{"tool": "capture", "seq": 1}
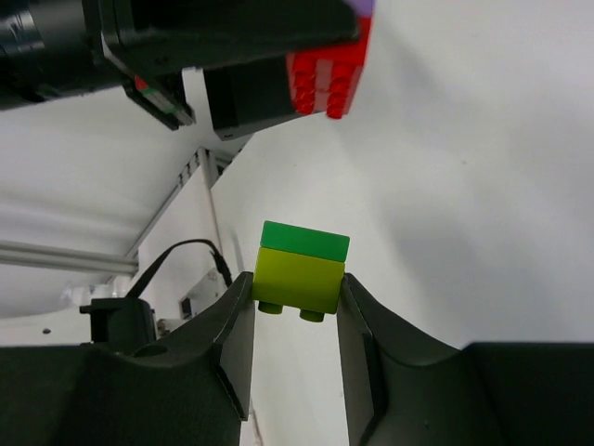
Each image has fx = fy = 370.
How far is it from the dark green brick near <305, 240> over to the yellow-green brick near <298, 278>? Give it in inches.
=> Roughly 0.6 inches in a straight line.
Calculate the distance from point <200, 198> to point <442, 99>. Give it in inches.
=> It comes to 16.0 inches.
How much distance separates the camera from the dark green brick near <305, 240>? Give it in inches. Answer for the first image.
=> Looks like 5.1 inches.
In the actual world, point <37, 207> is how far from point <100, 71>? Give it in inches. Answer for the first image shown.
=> They're about 25.5 inches apart.
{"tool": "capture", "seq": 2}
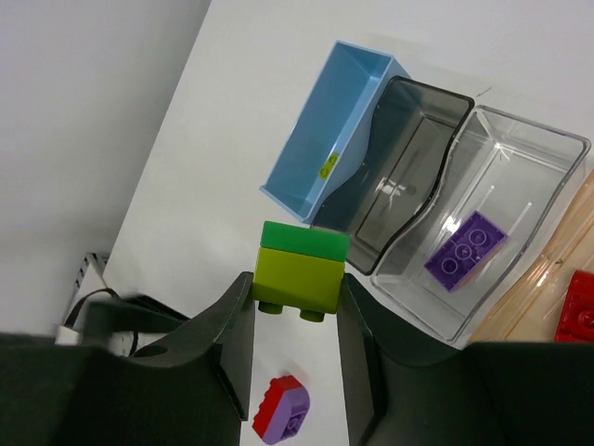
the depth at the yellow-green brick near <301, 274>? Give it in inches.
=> The camera is 5.1 inches from the yellow-green brick near <301, 274>.
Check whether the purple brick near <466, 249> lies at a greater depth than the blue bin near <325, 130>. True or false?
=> false
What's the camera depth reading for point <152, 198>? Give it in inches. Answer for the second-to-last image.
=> Around 29.1 inches.
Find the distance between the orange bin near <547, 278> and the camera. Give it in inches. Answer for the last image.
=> About 10.9 inches.
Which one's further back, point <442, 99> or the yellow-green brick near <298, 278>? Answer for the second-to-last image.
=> That would be point <442, 99>.
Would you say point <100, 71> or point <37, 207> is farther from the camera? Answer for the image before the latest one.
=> Probably point <37, 207>.
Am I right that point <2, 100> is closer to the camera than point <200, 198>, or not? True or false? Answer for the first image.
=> true
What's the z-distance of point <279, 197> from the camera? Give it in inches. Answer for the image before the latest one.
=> It's about 18.0 inches away.
